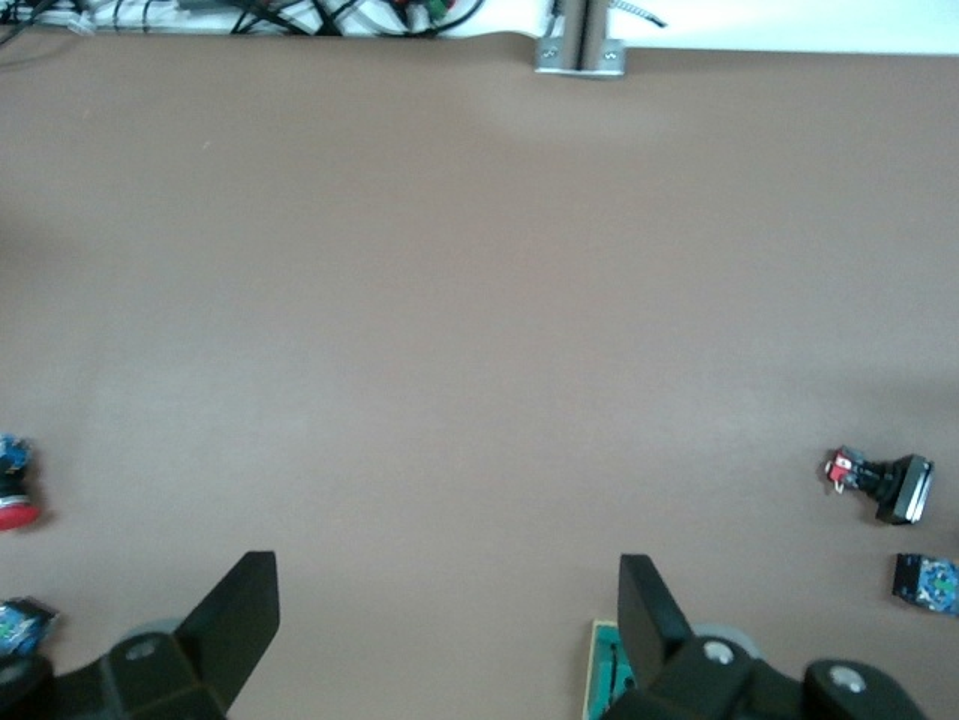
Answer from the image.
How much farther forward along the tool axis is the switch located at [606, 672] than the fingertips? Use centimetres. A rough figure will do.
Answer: 22cm.
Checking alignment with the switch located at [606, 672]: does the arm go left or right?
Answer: Right.
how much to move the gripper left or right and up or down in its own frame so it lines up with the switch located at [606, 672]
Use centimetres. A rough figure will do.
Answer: 9cm to the right / 17cm down.
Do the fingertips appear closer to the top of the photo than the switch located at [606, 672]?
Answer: Yes.
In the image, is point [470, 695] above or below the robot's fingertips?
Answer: Below.
